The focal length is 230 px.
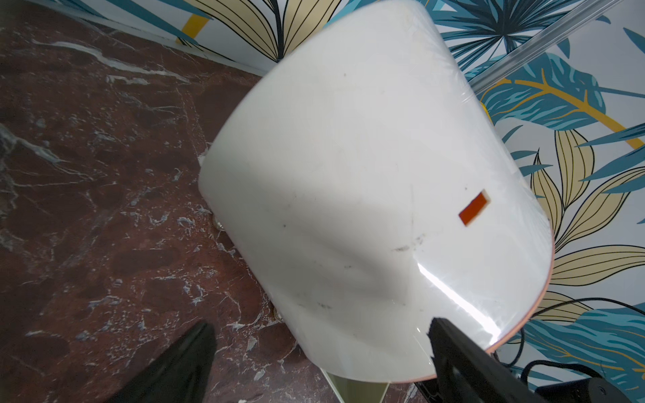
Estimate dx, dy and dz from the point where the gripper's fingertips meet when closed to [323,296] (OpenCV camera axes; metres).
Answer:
(0.000, 0.003, 0.038)

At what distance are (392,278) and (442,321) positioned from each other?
2.7 cm

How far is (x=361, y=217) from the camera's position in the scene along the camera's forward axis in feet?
0.362

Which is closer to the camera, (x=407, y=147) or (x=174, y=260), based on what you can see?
(x=407, y=147)

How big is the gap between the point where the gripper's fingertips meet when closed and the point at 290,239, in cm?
4.9

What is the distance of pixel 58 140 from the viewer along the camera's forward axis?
20.8 cm

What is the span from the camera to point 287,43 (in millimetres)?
381

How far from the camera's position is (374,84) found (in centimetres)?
10.8

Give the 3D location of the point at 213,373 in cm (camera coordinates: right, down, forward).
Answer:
(-10.8, 16.2, 22.5)

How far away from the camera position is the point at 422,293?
0.368 feet

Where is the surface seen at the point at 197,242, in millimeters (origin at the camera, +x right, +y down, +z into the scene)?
(-139, 44, 250)

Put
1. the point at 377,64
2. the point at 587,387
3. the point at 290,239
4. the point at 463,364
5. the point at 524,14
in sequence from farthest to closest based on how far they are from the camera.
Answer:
the point at 524,14, the point at 587,387, the point at 290,239, the point at 377,64, the point at 463,364

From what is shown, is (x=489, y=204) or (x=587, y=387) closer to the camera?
(x=489, y=204)

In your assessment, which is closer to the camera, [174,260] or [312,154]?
[312,154]

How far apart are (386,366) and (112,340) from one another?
0.224 m

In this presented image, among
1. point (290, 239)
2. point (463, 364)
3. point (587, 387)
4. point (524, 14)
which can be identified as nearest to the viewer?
point (463, 364)

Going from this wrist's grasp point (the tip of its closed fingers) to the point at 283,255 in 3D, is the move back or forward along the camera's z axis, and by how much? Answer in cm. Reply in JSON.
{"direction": "forward", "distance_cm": 4.3}

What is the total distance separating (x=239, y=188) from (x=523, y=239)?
164mm

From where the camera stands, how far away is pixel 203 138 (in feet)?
0.954

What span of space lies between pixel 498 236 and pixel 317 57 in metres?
0.125

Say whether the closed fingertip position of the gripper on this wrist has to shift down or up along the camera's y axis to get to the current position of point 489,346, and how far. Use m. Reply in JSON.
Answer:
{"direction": "down", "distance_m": 0.022}

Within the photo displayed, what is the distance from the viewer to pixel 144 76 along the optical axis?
0.271m

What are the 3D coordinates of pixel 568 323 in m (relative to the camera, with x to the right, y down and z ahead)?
(0.586, 0.273, 0.535)

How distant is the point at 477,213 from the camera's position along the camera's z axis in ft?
0.379

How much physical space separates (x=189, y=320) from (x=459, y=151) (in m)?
0.268

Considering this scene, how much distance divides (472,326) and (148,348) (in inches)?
10.09

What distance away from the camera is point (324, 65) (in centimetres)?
10.6
